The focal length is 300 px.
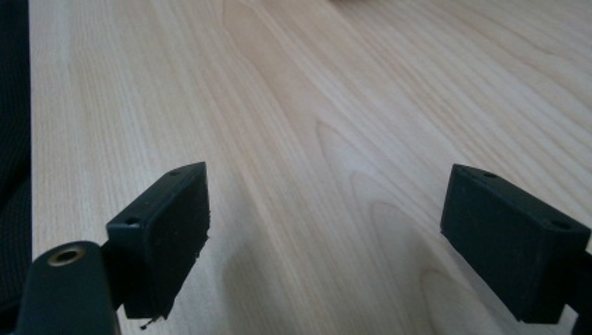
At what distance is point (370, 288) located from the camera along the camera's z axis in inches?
4.08

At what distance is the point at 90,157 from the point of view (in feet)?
0.47

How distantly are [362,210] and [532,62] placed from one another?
12.6 centimetres

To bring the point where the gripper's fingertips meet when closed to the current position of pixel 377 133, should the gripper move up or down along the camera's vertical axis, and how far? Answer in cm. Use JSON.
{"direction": "up", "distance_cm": 2.2}

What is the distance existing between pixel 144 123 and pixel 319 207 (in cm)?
9.8

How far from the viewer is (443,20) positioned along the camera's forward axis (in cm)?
18.0

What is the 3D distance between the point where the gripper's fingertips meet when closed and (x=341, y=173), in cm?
2.0

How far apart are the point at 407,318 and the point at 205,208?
73 millimetres

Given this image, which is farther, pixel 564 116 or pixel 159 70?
pixel 159 70

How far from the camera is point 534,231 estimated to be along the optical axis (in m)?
0.06

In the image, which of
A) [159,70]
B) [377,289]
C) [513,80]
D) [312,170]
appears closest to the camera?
[377,289]

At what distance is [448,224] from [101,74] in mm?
193

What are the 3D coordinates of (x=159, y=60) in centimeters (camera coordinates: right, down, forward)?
(-8.0, -6.3, 17.7)

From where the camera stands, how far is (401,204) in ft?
0.39

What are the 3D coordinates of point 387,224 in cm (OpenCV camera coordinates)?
(3.5, 2.2, 11.6)

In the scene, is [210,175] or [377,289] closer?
[377,289]

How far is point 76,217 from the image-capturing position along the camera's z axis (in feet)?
0.41

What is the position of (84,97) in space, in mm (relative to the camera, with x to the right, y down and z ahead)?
(-115, -38, 165)

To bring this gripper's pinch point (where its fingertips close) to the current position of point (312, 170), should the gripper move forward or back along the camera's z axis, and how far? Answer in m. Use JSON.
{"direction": "forward", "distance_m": 0.018}

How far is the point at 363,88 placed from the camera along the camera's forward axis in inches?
6.10

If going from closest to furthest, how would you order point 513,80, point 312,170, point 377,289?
point 377,289 < point 312,170 < point 513,80

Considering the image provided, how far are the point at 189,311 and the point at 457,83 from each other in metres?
0.16

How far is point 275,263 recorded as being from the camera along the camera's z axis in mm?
110

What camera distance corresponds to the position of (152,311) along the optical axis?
6.7cm

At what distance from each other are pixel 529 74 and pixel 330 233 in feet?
0.44

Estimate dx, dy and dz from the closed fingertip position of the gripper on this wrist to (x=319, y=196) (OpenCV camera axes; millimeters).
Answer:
(1, 5, 11)
